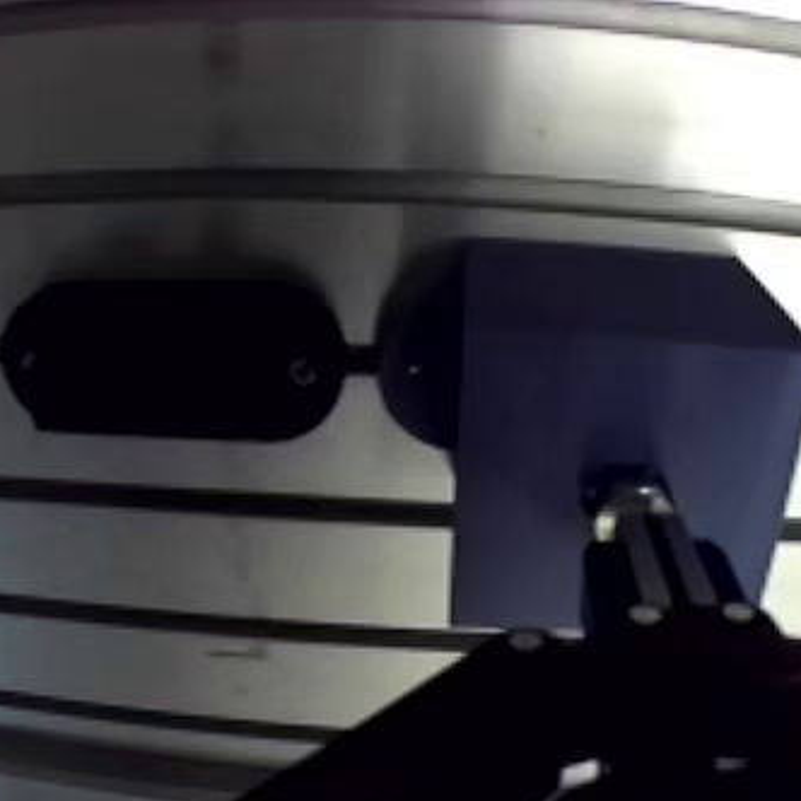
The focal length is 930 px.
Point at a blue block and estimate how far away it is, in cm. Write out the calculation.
Location: (640, 360)
Edge pixels: (458, 432), (797, 447)
Span in pixels = √((797 - 458)² + (447 - 432)²) = 339 px
Real span ≈ 7.3 cm
Distance from the camera = focal length × real span / span in pixels = 930 × 7.3 / 339 = 20.0 cm
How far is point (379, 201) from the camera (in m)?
0.238
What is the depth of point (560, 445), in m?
0.193
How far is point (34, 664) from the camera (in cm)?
31.6
